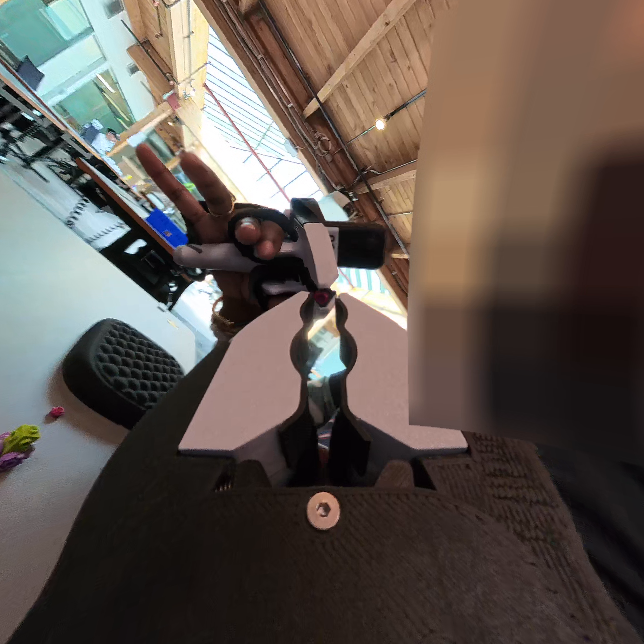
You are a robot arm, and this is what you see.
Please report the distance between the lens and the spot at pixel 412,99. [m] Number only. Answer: 2.714
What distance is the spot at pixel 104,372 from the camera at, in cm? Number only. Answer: 24.8
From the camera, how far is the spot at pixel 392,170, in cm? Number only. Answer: 358.8
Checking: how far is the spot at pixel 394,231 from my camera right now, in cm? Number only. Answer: 418.2
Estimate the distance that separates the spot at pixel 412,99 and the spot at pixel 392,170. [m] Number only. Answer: 0.902
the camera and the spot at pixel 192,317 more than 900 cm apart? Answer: no
